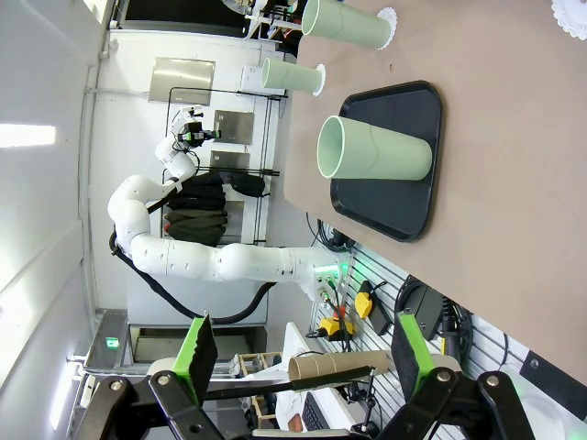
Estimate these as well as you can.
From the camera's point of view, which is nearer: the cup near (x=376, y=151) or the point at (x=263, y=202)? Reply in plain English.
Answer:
That's the cup near (x=376, y=151).
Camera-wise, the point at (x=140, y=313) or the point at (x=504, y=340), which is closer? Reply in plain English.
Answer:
The point at (x=504, y=340).
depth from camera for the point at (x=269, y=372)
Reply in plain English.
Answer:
Around 41.5 in.
